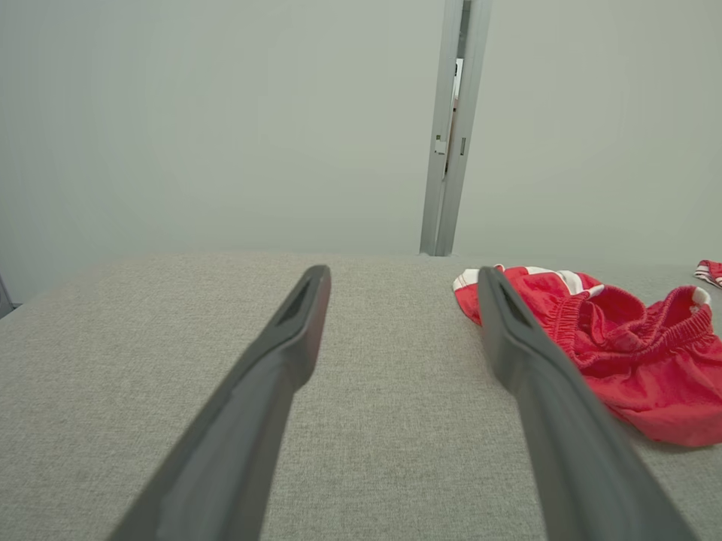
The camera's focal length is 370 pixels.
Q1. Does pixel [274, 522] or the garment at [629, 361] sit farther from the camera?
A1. the garment at [629, 361]

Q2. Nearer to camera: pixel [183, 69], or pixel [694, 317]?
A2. pixel [694, 317]

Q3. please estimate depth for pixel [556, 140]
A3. about 72.4 cm

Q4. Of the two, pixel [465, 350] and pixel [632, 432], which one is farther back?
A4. pixel [465, 350]

